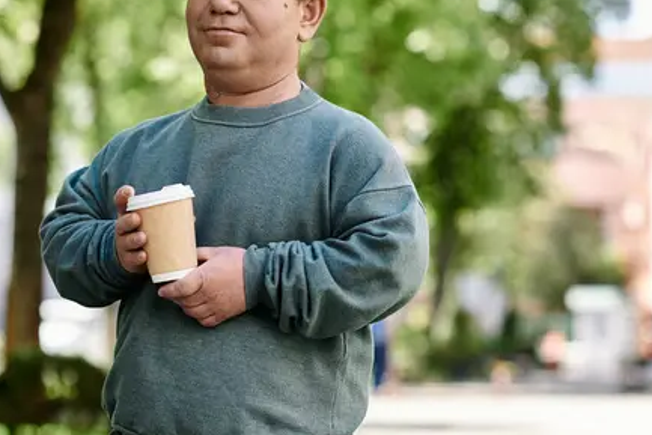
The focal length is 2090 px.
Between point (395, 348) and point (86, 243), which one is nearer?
point (86, 243)

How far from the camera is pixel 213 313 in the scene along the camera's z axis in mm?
3585

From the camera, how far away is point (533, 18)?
112 ft

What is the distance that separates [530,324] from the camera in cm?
6491

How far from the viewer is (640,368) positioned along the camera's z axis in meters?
40.2

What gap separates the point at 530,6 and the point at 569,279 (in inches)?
1414

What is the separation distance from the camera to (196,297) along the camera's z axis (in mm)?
3552

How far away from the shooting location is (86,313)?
5262cm

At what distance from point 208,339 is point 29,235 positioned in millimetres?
12417

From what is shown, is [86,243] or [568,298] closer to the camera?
[86,243]

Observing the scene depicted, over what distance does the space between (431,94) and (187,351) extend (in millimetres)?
24756

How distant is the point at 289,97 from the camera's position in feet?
12.4

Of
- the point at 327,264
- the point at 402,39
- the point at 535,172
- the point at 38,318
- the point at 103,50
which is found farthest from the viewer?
the point at 535,172

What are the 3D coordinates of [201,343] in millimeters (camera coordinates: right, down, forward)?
(-217, 220, 3635)

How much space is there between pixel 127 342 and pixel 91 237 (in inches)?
7.9

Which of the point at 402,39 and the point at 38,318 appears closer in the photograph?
the point at 38,318

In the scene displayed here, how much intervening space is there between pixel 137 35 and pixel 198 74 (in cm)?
429

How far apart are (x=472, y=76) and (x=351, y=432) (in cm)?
2473

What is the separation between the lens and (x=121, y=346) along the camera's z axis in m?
3.76

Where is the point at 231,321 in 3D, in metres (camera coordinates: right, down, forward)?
(-0.16, 0.18, 3.63)

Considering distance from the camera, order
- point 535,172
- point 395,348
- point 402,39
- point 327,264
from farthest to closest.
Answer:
1. point 395,348
2. point 535,172
3. point 402,39
4. point 327,264

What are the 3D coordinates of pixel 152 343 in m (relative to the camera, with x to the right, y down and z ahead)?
(-0.31, 0.22, 3.69)

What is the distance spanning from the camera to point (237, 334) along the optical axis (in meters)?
3.63
